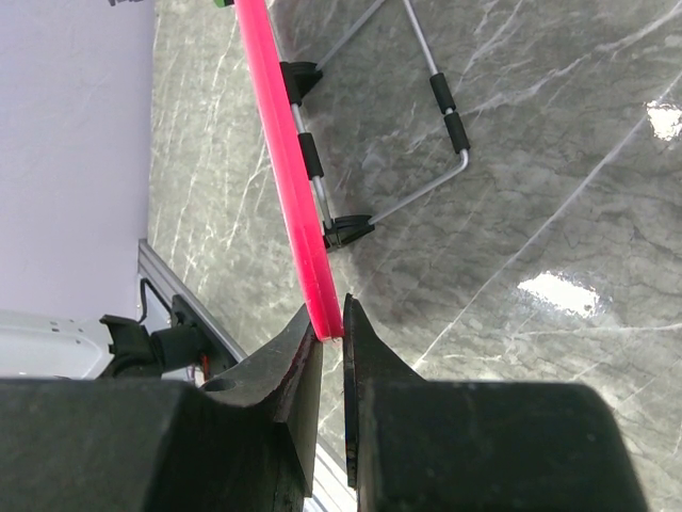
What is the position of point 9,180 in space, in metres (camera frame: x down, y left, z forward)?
(-0.113, 0.525, 0.638)

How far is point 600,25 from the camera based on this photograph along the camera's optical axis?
215 mm

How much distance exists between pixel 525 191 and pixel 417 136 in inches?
3.66

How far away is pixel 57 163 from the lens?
0.668 metres

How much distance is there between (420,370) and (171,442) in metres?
0.313

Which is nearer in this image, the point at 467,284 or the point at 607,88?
the point at 607,88

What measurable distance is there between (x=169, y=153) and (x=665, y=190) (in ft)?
2.116

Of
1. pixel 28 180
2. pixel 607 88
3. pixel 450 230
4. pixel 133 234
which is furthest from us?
pixel 133 234

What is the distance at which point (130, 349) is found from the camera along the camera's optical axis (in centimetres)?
52.9

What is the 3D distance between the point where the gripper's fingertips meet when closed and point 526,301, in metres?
0.160

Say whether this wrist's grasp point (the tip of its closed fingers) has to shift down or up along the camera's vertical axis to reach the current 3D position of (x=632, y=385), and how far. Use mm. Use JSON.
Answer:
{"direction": "down", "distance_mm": 52}

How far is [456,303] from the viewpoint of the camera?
0.976 ft

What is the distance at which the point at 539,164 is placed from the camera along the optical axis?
245 mm

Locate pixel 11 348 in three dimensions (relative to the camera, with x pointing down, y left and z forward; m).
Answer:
(0.097, 0.348, 0.425)

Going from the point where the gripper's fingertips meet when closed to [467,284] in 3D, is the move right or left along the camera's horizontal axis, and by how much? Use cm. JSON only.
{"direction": "right", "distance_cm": 8.7}

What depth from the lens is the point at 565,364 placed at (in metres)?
0.246

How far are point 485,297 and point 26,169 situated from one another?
71.7 cm

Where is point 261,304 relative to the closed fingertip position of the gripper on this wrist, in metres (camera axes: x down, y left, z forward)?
(0.041, 0.099, 0.346)

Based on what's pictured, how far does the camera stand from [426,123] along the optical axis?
0.300 metres

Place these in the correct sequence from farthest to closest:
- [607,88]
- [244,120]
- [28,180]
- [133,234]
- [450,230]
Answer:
[133,234] > [28,180] > [244,120] > [450,230] > [607,88]

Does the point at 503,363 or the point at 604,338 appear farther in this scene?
the point at 503,363

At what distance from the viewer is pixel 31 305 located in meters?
0.731

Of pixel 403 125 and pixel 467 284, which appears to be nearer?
pixel 467 284

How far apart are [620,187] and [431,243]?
0.126 metres

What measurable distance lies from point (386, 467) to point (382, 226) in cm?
31.6

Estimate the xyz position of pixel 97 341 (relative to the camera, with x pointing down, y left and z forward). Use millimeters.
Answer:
(105, 303, 498)

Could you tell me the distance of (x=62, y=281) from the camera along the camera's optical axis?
74.7cm
